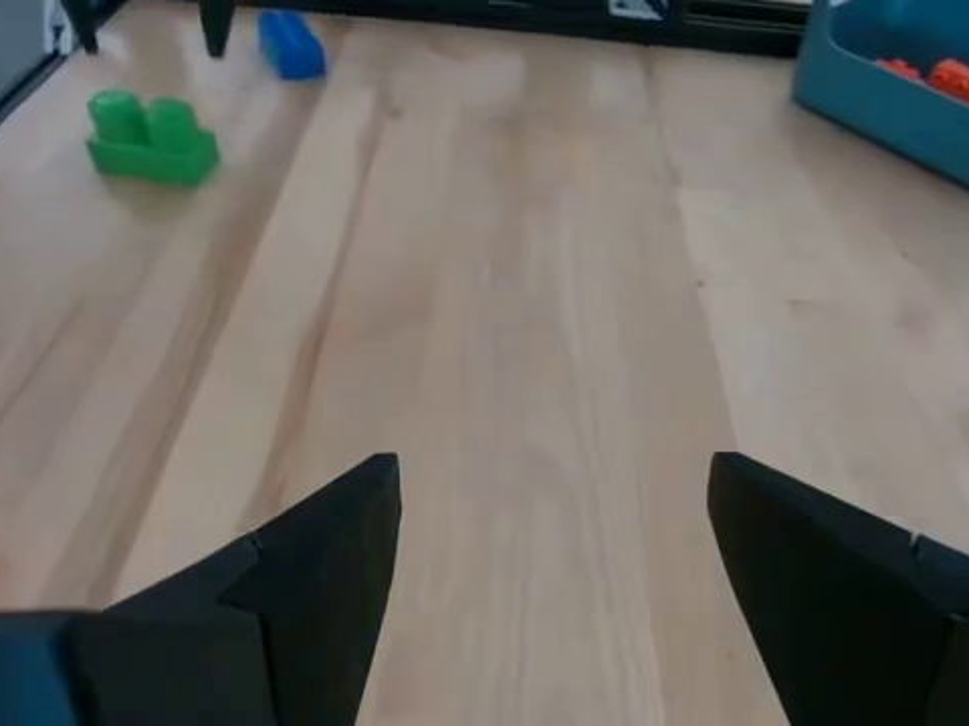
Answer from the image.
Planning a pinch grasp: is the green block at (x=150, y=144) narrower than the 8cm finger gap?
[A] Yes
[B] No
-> A
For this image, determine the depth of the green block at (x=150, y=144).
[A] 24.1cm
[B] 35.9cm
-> B
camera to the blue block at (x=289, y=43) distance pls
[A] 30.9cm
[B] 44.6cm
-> B
